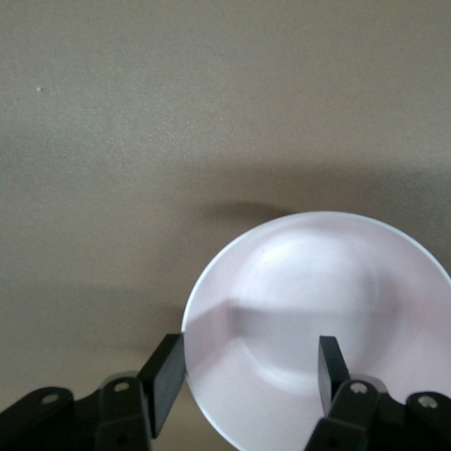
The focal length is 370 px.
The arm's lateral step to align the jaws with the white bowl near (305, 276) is 2.6 centimeters right.
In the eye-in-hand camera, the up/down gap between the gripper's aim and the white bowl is 3.6 centimeters up.
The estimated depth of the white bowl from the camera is 18.8 centimeters.
